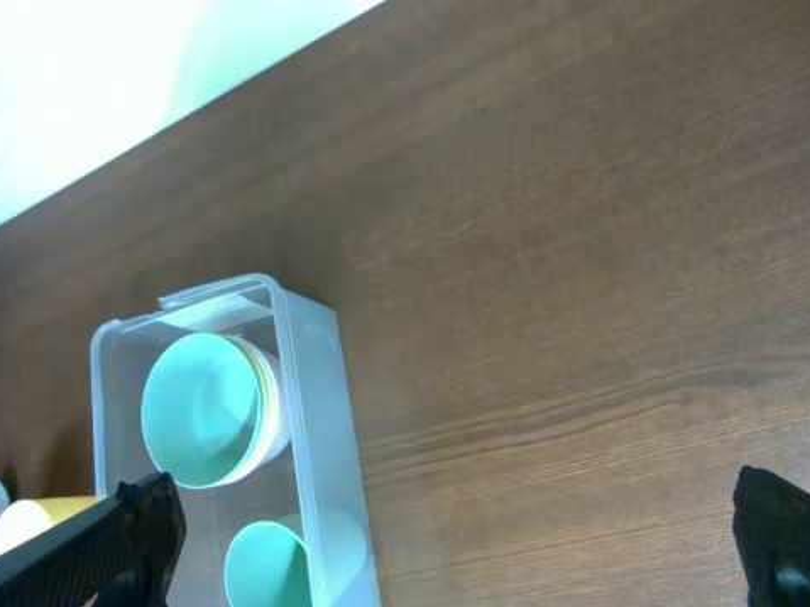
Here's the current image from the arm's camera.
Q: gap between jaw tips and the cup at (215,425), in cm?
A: 43.5
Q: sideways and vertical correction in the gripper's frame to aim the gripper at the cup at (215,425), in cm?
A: left: 20.1, then down: 22.3
